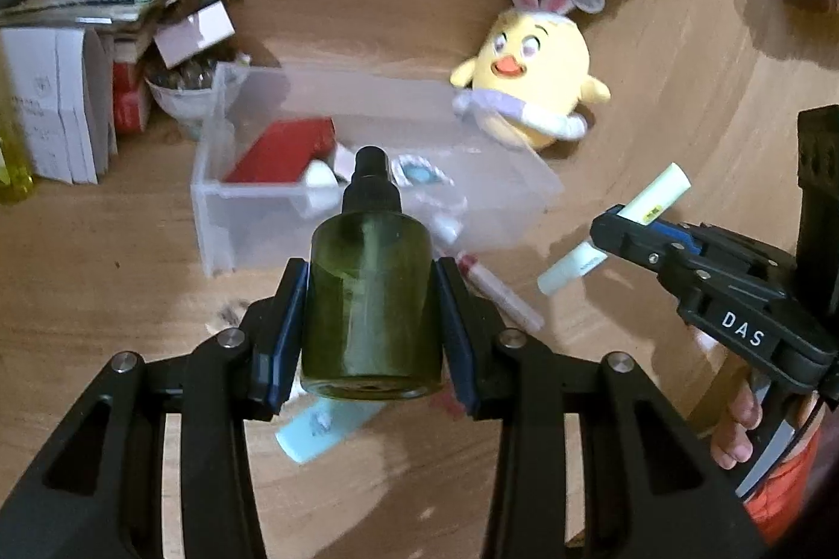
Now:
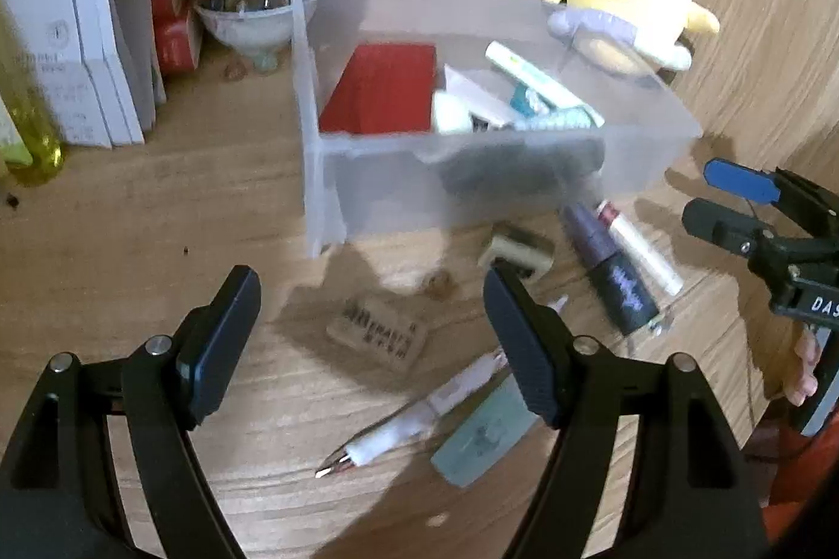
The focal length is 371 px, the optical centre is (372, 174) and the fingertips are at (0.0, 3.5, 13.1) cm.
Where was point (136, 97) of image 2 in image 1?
[94, 147]
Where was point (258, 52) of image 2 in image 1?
[191, 123]
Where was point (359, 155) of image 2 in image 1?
[229, 196]
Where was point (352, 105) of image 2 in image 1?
[250, 166]
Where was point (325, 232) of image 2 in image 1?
[215, 260]
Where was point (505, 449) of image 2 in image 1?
[339, 435]
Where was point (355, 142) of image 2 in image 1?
[227, 187]
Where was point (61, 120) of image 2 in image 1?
[35, 154]
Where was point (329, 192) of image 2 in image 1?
[219, 229]
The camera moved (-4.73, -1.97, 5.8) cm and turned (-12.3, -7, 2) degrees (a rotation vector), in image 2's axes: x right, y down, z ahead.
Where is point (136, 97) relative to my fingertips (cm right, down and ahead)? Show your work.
In image 1: (94, 147)
Lens distortion: too large to triangulate
Depth ≈ 19.1 cm
Right of the camera ≈ -14.5 cm
Down from the camera ≈ -4.7 cm
From the fingertips = (right, down, depth) − fingertips = (-14.5, -4.7, 19.1) − (0.0, 3.5, 13.1) = (-14.5, -8.2, 6.0) cm
Would the fingertips close on that exact spot? no
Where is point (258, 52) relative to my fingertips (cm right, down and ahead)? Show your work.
In image 1: (191, 123)
Lens distortion: too large to triangulate
Depth ≈ 26.7 cm
Right of the camera ≈ -8.9 cm
Down from the camera ≈ -9.5 cm
From the fingertips = (right, down, depth) − fingertips = (-8.9, -9.5, 26.7) − (0.0, 3.5, 13.1) = (-8.9, -13.0, 13.6) cm
Would the fingertips close on that exact spot? no
